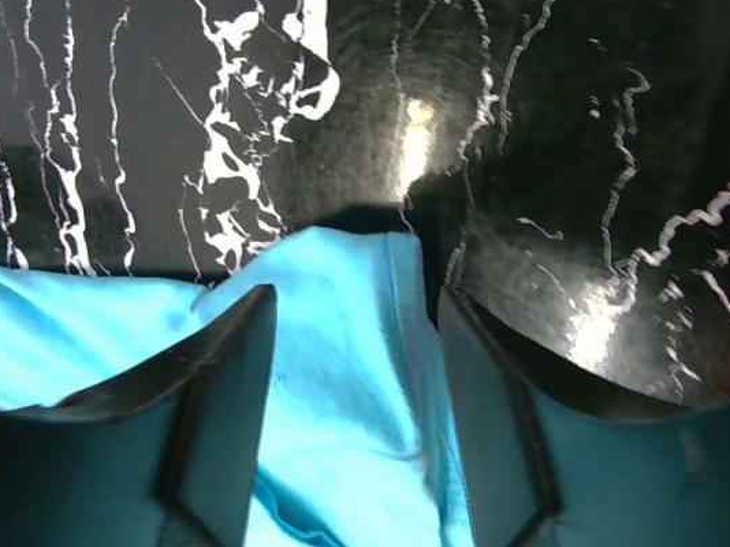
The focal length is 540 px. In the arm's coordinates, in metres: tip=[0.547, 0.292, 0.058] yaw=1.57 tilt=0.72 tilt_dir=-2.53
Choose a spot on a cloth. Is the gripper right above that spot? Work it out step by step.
Cloth: pixel (358, 472)
Spot straight below the gripper: (386, 270)
Error right in the image: about -0.005 m
Error up in the image: about -0.069 m
Image right, in the arm's axes = (cos(yaw), sin(yaw)) = (cos(1.57), sin(1.57)) = (0.001, 1.000)
Image up, in the arm's axes = (-sin(yaw), cos(yaw)) = (-1.000, 0.001)
Move = error right * image right + error up * image up = -0.005 * (0.001, 1.000) + (-0.069) * (-1.000, 0.001) = (0.069, -0.005) m
New position = tip + move = (0.547, 0.292) + (0.069, -0.005) = (0.616, 0.287) m
Length of the move = sqrt(0.069^2 + (-0.005)^2) = 0.069 m
Lined up (within 0.02 m)? 0.069 >= 0.02, so no
